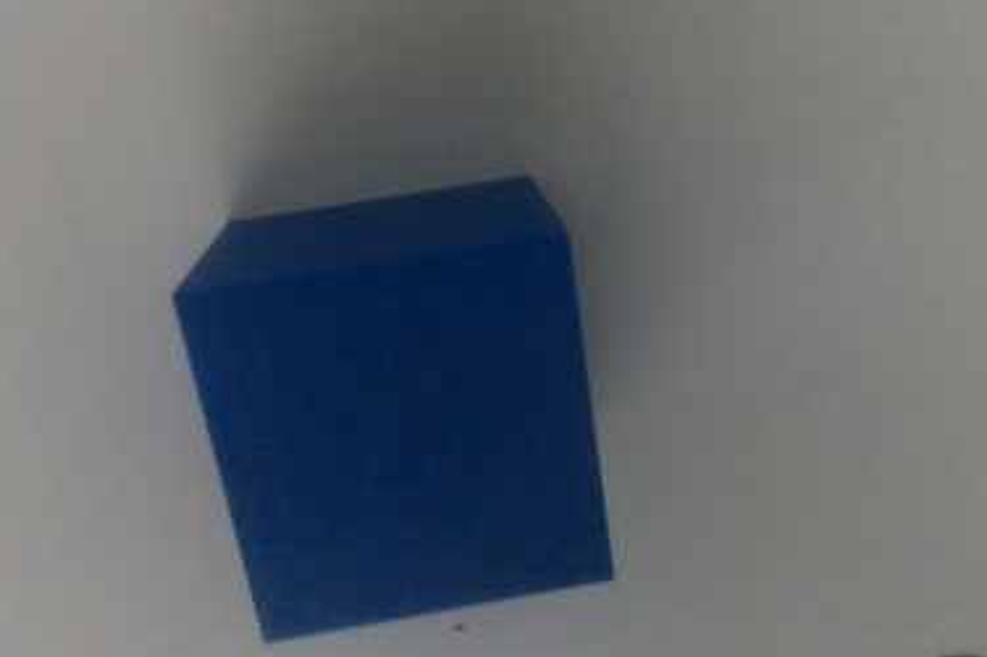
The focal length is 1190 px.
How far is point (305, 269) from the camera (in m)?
0.146
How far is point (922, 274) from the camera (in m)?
0.193
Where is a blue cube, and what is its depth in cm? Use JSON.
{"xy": [376, 311], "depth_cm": 14.6}
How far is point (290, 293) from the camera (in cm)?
14.5
